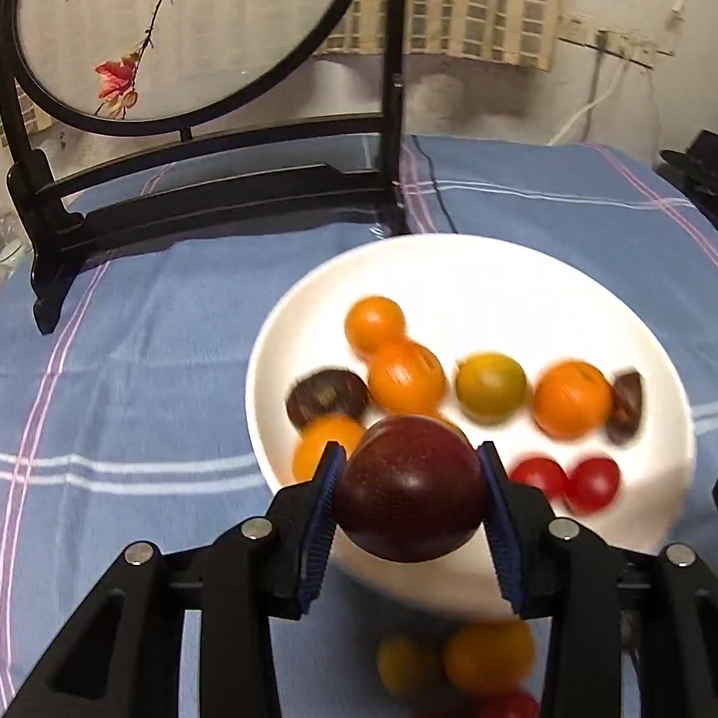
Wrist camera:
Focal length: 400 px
Which is at a greater distance from the camera, the white plate or the greenish fruit located at (490, 386)?
(a) the white plate
(b) the greenish fruit
=> (a)
Which is at a greater distance from the camera, the small yellow fruit located at (405, 662) or the dark red plum?
(a) the small yellow fruit
(b) the dark red plum
=> (a)
Quick check: width of the greenish fruit located at (490, 386)?
(a) 7.6 centimetres
(b) 3.8 centimetres
=> (b)
